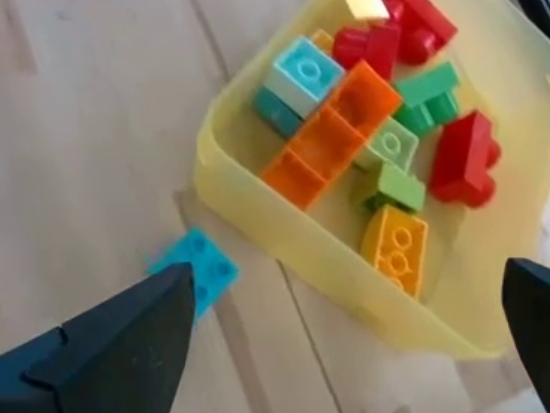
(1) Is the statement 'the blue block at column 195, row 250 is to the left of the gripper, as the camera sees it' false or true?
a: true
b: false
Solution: a
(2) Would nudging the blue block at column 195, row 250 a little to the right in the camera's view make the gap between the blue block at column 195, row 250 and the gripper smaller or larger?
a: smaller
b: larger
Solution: a
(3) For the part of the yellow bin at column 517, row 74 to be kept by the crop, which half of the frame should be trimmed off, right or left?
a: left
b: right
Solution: a
